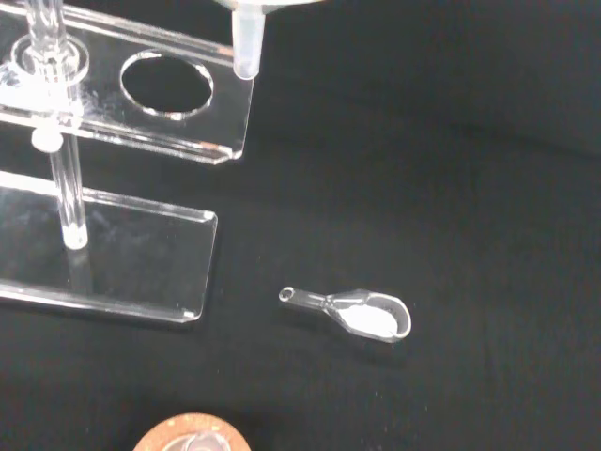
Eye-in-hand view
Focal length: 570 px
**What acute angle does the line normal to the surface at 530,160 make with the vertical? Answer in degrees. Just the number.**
0

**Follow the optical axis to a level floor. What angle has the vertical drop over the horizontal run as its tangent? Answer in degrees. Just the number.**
55

